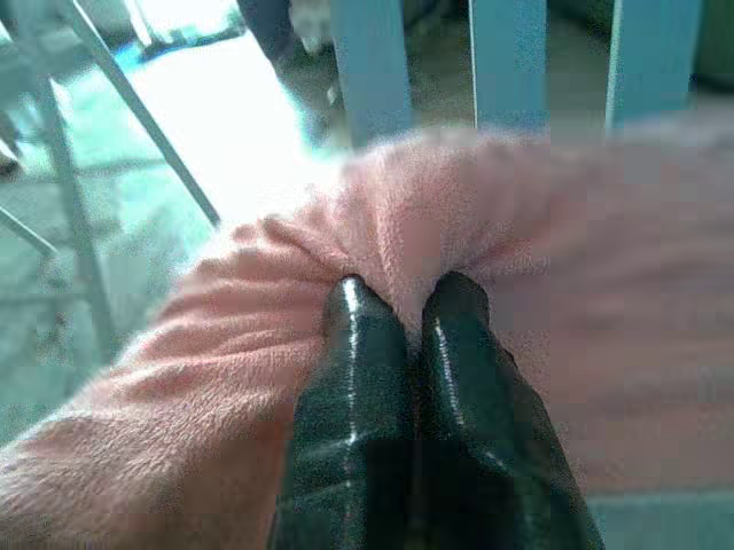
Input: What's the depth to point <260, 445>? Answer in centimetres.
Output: 8.1 centimetres
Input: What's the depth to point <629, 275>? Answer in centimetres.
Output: 10.8 centimetres
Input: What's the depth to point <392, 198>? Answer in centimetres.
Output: 9.2 centimetres
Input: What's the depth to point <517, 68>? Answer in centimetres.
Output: 30.1 centimetres
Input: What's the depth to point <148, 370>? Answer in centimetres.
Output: 9.6 centimetres
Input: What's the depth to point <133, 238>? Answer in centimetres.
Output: 90.7 centimetres
